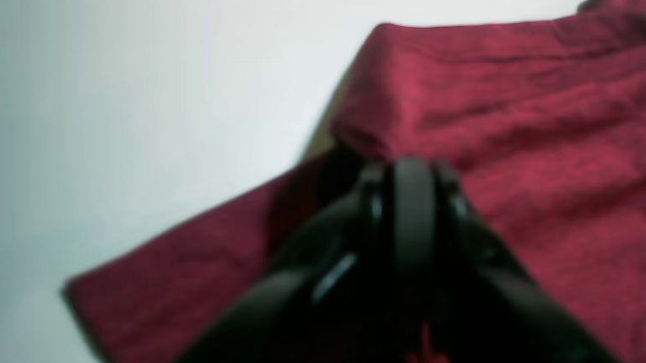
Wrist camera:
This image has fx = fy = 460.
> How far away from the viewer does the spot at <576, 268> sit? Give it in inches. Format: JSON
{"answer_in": 6.2}
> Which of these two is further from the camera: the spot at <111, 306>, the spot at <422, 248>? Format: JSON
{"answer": "spot at <111, 306>"}
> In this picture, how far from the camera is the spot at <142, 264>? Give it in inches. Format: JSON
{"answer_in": 5.2}
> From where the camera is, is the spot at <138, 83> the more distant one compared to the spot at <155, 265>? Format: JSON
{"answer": true}
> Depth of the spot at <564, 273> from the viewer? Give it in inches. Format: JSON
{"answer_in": 6.2}
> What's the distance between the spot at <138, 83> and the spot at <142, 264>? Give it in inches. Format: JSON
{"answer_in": 2.3}
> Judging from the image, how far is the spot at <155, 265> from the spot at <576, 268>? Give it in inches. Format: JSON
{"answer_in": 5.6}
